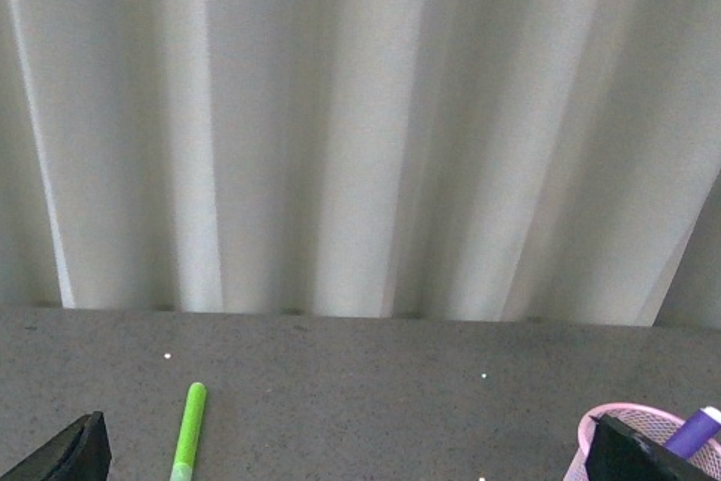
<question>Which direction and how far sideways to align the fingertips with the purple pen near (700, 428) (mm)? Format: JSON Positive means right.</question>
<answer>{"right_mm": 219}</answer>
